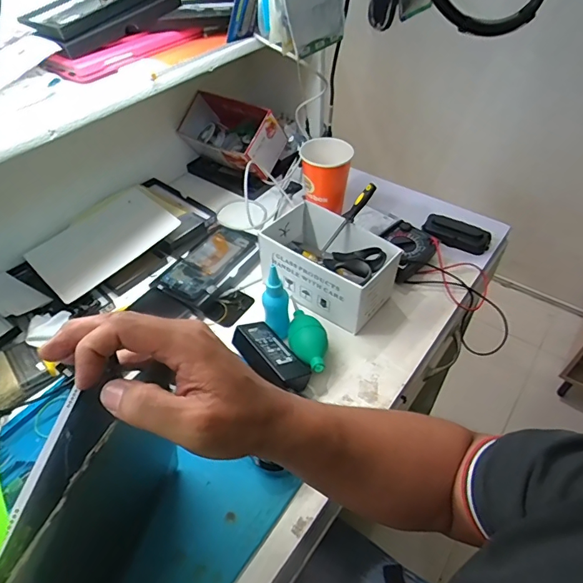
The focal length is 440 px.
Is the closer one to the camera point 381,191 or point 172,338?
point 172,338

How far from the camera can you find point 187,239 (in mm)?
730

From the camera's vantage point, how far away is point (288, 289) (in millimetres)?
645

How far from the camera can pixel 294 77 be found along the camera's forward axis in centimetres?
82.1

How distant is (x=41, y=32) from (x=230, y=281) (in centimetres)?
39.1

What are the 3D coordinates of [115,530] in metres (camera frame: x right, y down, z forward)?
(-0.174, 0.238, 0.433)

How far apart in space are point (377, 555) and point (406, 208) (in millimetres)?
581

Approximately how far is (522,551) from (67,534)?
392 mm

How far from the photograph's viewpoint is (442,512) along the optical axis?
39.0 centimetres

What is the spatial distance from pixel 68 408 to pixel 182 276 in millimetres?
414

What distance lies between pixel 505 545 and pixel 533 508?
32 millimetres

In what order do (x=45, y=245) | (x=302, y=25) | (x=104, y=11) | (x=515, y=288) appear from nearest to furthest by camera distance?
(x=302, y=25) < (x=104, y=11) < (x=45, y=245) < (x=515, y=288)

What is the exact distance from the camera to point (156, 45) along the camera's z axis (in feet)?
2.007

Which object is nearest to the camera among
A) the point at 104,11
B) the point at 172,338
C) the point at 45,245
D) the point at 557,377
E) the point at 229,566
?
the point at 172,338

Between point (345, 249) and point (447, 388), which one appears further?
point (447, 388)

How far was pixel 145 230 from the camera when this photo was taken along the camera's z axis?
72.5 cm

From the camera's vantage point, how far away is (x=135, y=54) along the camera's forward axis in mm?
594

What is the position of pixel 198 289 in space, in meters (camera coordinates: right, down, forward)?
(-0.139, -0.003, 0.652)

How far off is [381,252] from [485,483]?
32.0cm

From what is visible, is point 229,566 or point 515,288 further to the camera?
point 515,288

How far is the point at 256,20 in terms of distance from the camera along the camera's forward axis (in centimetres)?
53.2

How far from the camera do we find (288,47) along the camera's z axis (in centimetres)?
48.6

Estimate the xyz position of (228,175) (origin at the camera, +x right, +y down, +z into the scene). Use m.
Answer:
(-0.126, -0.232, 0.873)
